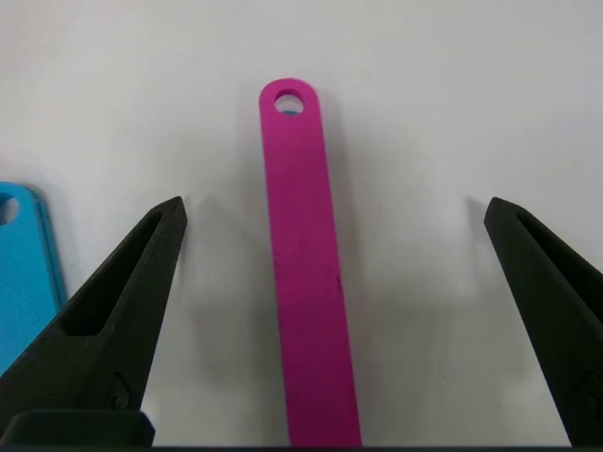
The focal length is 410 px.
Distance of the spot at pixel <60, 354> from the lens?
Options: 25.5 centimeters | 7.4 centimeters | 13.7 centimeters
7.4 centimeters
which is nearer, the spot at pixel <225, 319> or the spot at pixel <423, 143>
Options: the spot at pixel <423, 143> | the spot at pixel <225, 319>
the spot at pixel <225, 319>
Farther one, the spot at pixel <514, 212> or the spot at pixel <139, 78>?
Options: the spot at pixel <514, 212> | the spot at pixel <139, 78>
the spot at pixel <139, 78>
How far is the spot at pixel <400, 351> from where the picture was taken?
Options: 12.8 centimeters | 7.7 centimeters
12.8 centimeters
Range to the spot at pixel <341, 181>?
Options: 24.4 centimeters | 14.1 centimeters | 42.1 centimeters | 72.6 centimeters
14.1 centimeters
